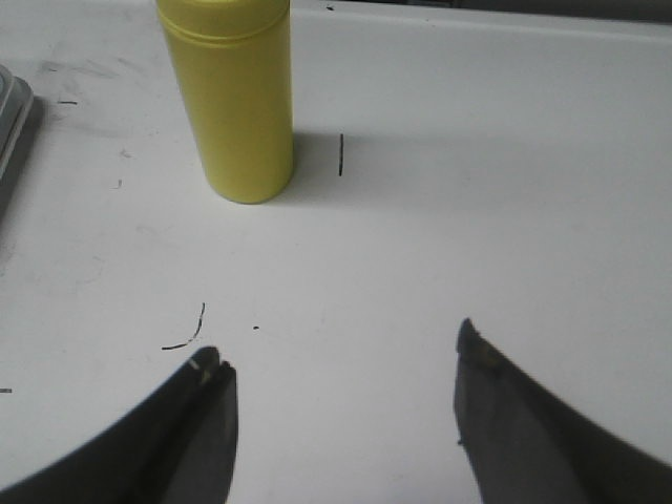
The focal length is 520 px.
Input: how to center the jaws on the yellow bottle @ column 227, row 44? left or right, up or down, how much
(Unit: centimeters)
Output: 5.2 cm left; 7.1 cm up
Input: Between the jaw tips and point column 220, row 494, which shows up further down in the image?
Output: point column 220, row 494
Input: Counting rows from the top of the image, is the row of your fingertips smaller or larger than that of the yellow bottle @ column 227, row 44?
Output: larger
